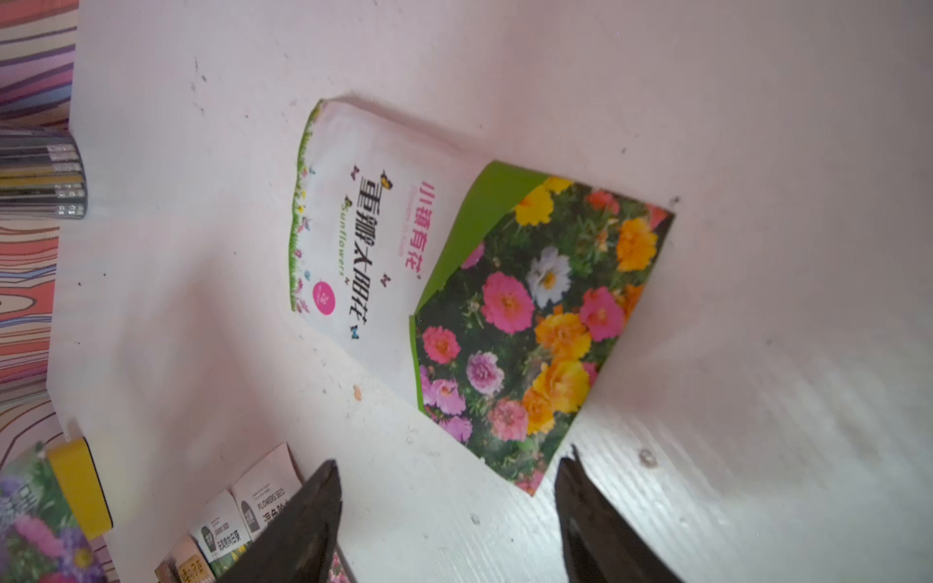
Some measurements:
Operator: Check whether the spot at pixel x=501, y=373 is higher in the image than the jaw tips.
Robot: Yes.
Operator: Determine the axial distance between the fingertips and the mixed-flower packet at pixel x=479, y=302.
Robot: 0.045 m.
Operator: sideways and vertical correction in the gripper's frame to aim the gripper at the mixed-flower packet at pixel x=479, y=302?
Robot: 0.010 m right, then 0.030 m up.
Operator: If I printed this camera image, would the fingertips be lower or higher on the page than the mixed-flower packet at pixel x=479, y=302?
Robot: Lower.
